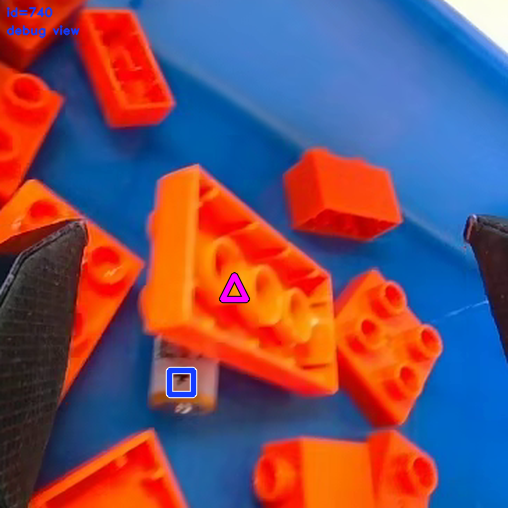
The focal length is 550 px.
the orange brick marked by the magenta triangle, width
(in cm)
Approx. 3.4 cm

